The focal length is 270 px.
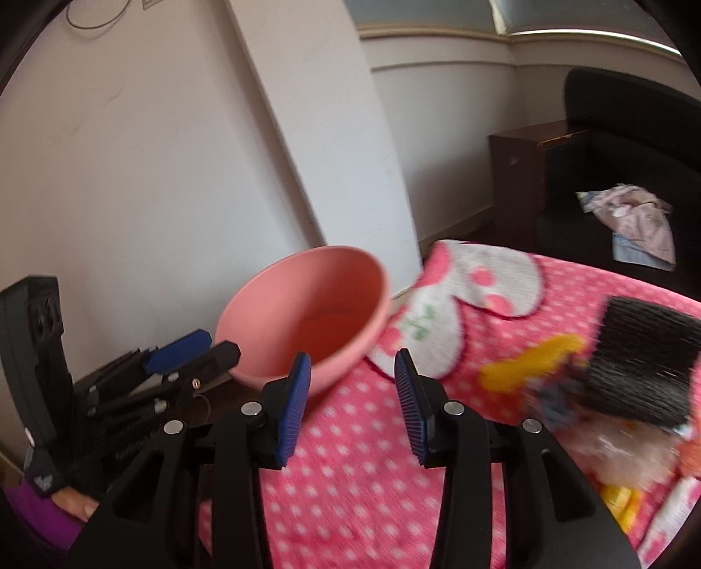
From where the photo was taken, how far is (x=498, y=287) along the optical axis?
266mm

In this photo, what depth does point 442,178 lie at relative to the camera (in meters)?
1.051

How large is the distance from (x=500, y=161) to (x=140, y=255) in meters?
1.104

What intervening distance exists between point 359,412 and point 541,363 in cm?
14.7

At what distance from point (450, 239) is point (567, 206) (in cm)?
66.9

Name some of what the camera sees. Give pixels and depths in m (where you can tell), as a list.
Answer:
- yellow foam net [534, 358]
- black bristly brush [643, 367]
- pink dotted blanket [350, 473]: 0.170 m
- bucket [306, 314]: 0.445 m

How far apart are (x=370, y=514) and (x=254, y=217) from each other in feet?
2.496

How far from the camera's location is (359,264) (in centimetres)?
35.6

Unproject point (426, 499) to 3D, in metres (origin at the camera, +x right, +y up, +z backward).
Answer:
(0.052, -0.147, -0.140)

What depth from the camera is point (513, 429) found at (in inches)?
2.64

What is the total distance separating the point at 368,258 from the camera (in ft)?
1.089

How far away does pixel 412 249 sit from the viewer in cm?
86.8

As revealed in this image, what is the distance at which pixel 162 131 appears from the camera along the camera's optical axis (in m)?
0.500

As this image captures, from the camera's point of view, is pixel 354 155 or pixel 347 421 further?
pixel 354 155

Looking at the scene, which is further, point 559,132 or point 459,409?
point 559,132

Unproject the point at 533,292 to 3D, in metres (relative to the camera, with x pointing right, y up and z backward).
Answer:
(0.195, -0.004, -0.242)

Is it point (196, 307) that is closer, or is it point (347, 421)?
point (347, 421)

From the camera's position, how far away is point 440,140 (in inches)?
37.47
